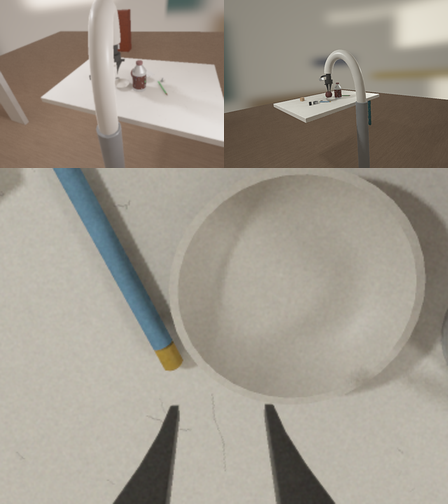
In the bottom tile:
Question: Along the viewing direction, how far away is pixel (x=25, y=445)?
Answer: 21.8 centimetres

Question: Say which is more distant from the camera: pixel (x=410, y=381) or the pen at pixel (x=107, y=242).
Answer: Pixel (x=410, y=381)

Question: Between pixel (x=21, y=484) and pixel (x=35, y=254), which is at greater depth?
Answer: Pixel (x=21, y=484)

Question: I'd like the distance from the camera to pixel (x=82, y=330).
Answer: 19.5 centimetres

